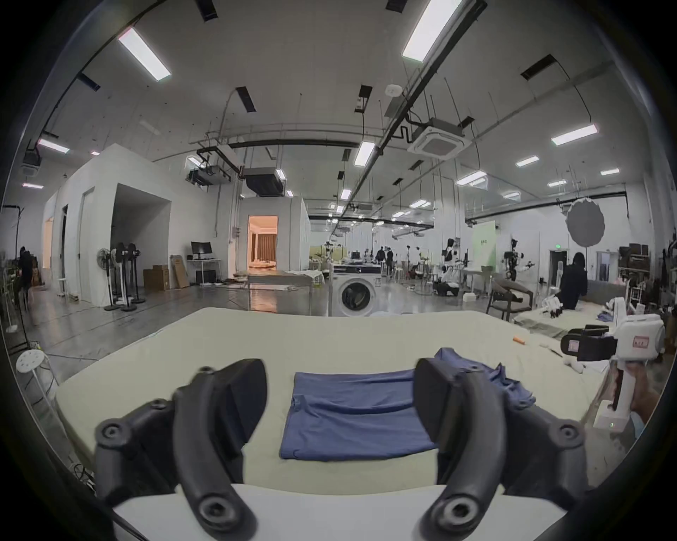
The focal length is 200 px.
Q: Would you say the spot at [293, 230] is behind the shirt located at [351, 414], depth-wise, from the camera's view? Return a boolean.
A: True
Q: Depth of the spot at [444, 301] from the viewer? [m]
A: I'd estimate 4.35 m.
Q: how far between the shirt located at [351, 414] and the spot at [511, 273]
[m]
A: Estimated: 5.04 m.
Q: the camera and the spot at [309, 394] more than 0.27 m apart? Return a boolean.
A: True
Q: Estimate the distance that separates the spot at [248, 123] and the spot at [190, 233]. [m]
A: ~4.05 m
